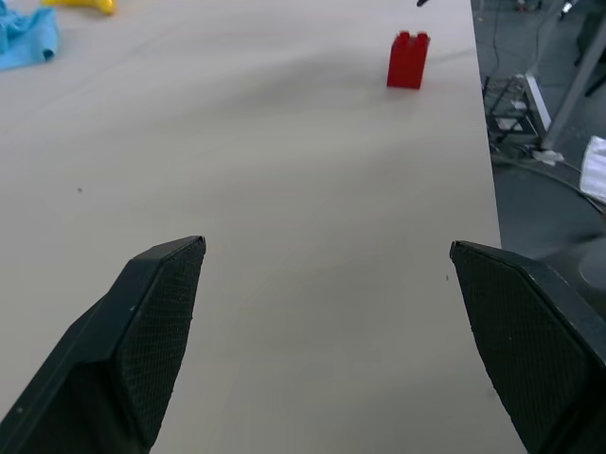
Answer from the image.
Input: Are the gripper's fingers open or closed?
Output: Open
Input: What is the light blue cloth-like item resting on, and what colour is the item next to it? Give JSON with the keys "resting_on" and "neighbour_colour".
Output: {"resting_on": "table", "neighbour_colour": "yellow"}
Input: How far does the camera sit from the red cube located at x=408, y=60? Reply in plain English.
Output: The distance from the camera to the red cube located at x=408, y=60 comes out to 32.6 centimeters.
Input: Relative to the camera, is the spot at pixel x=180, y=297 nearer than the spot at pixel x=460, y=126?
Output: Yes.
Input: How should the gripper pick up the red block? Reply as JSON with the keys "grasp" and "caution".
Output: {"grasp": "close the two fingers on opposite sides of the block and lift straight up", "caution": "approach gently so it isn't knocked over or pushed off the nearby table edge"}
